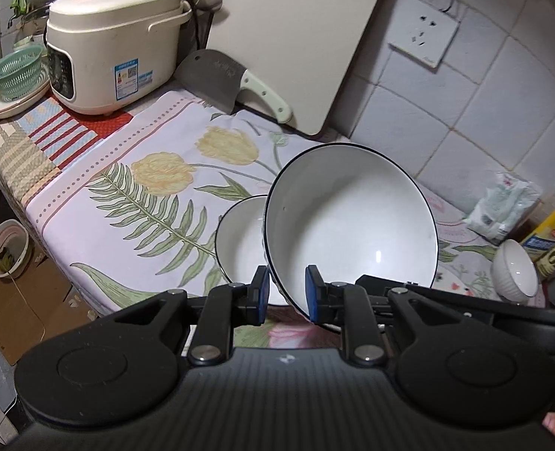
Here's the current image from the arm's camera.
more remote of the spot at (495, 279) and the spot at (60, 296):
the spot at (60, 296)
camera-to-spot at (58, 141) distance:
34 cm
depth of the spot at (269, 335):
27 cm
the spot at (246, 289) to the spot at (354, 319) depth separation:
3 cm
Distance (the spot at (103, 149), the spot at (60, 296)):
92 cm
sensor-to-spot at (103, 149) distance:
35 cm
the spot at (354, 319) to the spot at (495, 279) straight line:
46 cm
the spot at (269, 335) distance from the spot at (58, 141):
44 cm
